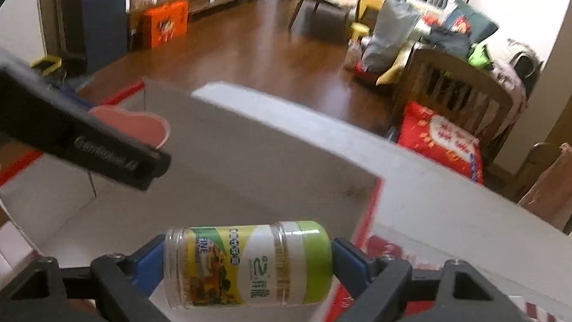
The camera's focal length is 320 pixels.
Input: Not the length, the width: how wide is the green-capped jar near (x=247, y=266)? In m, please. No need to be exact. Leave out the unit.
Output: 0.03
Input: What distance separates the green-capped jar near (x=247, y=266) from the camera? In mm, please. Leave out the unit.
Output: 118
